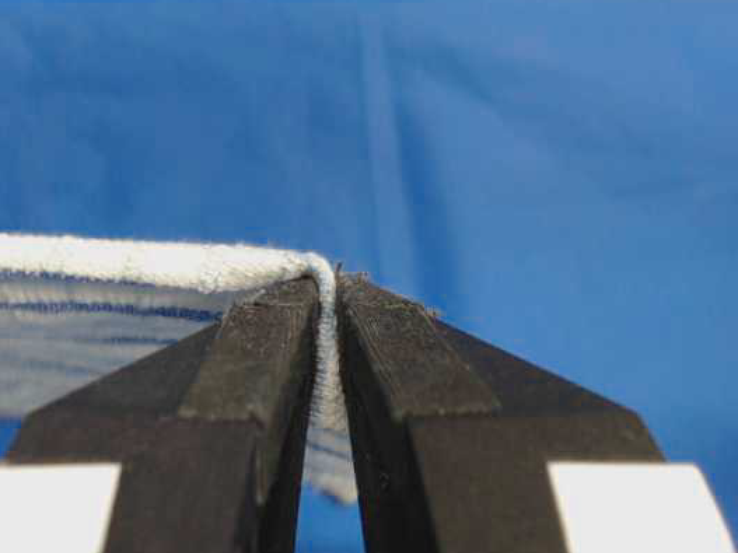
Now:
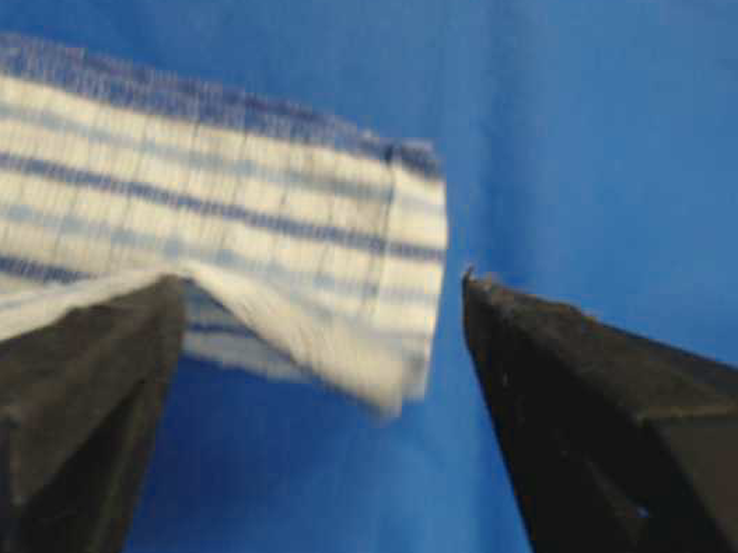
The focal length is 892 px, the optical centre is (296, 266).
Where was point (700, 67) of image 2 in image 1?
[595, 197]
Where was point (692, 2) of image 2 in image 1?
[578, 140]
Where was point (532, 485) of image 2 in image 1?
on the gripper
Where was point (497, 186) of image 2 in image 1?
hidden
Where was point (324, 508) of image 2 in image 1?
out of view
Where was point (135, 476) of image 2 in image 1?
on the gripper
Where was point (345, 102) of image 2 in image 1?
hidden
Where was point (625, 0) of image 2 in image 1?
[518, 155]
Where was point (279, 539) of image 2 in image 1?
out of view
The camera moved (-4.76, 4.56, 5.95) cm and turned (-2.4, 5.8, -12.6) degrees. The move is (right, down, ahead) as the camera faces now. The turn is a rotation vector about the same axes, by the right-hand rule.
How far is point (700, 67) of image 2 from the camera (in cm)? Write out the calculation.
In image 1: (595, 197)
Lens distortion: small
Without the rotation = (595, 197) rotated by (2.4, -5.8, 12.6) degrees = (510, 218)
Shift in x = 510 - 700 = -190 px
Pixels from centre = 510 - 296 = 214 px
Depth = (focal length * move right - pixels from centre * move ahead) / shift = (892 * (-4.76) - 214 * 5.95) / (-190) = (-4245.92 - 1273.3) / (-190) = -5519.22 / (-190) = 29.0 cm
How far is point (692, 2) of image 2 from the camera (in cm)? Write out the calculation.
In image 1: (578, 140)
Lens distortion: small
Without the rotation = (578, 140) rotated by (2.4, -5.8, 12.6) degrees = (507, 160)
Shift in x = 507 - 692 = -185 px
Pixels from centre = 507 - 296 = 211 px
Depth = (focal length * move right - pixels from centre * move ahead) / shift = (892 * (-4.76) - 211 * 5.95) / (-185) = (-4245.92 - 1255.45) / (-185) = -5501.37 / (-185) = 29.7 cm
